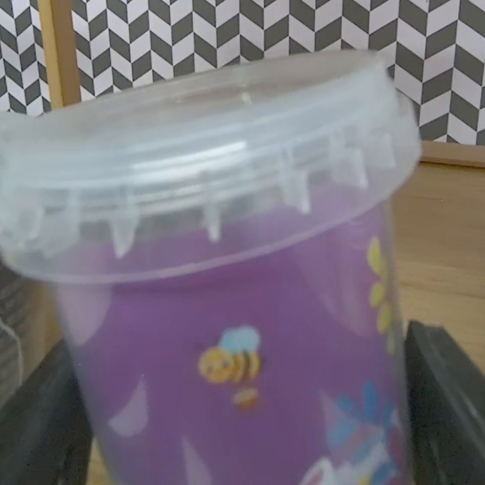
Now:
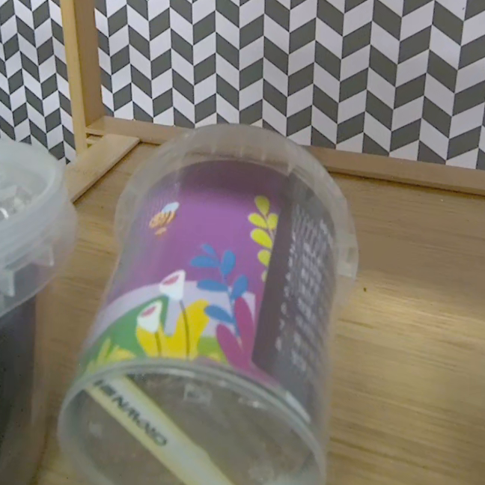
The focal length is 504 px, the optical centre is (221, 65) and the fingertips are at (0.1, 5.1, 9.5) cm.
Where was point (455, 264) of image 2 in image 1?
[405, 219]
